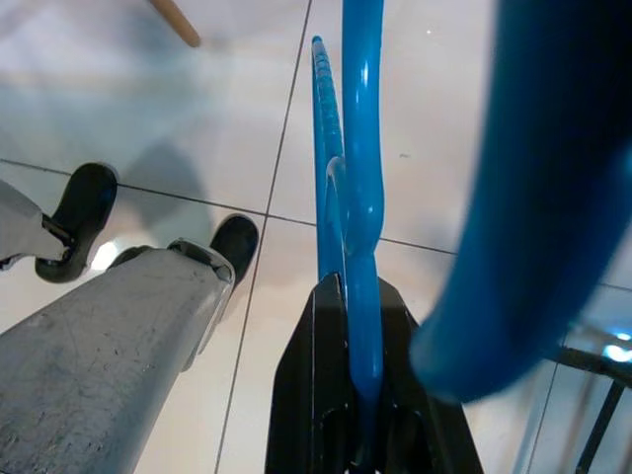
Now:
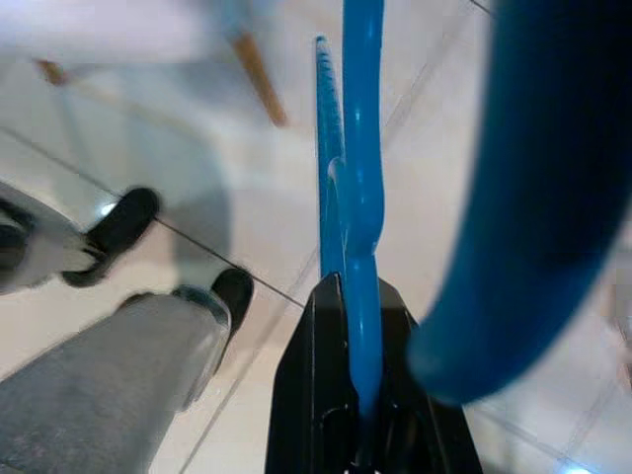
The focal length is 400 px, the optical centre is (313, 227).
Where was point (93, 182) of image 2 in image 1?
[34, 166]
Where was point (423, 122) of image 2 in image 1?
out of view
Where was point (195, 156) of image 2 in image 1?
[124, 106]
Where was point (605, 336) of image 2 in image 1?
hidden
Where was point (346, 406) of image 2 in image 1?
on the gripper
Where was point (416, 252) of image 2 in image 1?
hidden
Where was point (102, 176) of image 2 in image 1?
[41, 157]
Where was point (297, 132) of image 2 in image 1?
[216, 47]
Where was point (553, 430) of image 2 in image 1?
hidden
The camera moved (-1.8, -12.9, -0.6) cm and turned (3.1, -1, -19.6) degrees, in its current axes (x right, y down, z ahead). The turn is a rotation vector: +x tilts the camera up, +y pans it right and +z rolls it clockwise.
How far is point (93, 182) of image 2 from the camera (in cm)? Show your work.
Match in image 1: (34, 166)
Lens distortion: small
Corrected for the turn = (34, 166) rotated by (-3.1, 1, 19.6) degrees = (80, 102)
Disparity in y = 102 - 182 = -80 px
Pixels from centre = 102 - 227 = -125 px
Depth = (focal length * move down - pixels from centre * move ahead) / disparity = (400 * (-12.9) - (-125) * (-0.6)) / (-80) = (-5160 - 75) / (-80) = -5235 / (-80) = 65.4 cm
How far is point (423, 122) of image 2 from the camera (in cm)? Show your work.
Match in image 1: out of view, so can't triangulate
Depth ≈ 66.3 cm
